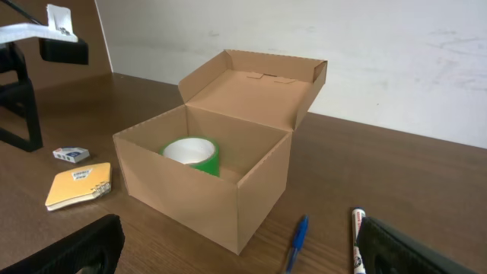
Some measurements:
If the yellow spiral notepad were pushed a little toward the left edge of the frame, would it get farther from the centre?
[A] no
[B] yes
B
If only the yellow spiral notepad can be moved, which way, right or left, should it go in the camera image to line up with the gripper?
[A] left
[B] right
B
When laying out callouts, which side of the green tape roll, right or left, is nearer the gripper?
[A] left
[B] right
B
